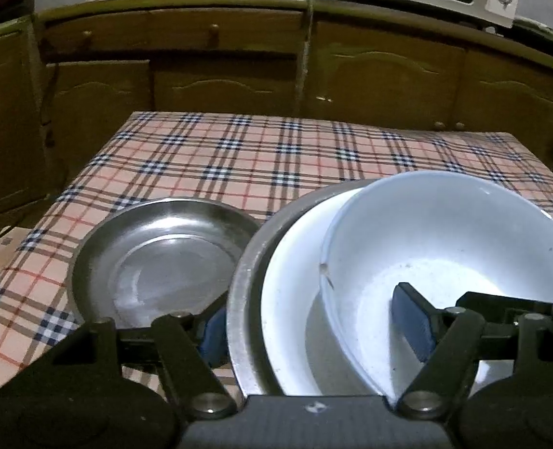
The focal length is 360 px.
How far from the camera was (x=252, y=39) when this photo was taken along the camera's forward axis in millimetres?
714

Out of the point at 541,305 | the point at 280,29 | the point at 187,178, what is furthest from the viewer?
the point at 280,29

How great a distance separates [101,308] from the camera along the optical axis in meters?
0.295

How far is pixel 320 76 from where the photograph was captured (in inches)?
30.21

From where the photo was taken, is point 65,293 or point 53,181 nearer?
point 65,293

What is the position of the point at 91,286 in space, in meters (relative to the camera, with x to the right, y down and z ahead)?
(-0.178, 0.059, 0.308)

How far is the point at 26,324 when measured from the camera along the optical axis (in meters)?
0.266

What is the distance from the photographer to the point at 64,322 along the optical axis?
0.281 meters

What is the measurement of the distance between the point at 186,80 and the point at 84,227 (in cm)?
54.9

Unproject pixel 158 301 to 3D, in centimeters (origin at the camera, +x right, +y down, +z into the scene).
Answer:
(-11.0, 7.1, 31.7)

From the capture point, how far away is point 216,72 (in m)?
0.787

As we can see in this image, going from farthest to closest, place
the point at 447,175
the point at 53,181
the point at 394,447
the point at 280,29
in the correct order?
the point at 53,181 > the point at 280,29 > the point at 447,175 > the point at 394,447

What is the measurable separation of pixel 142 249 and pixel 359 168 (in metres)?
0.342

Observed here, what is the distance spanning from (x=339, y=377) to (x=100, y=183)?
45.3 cm

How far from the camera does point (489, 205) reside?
15.2cm

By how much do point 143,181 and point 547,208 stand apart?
0.643 meters

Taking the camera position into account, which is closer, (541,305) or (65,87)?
(541,305)

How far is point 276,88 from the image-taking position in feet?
2.618

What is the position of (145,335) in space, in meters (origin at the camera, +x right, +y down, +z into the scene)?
(-0.038, 0.032, 0.096)

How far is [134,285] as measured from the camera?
32.9 centimetres

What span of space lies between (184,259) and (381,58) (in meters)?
0.635

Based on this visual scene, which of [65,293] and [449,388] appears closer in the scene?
[449,388]
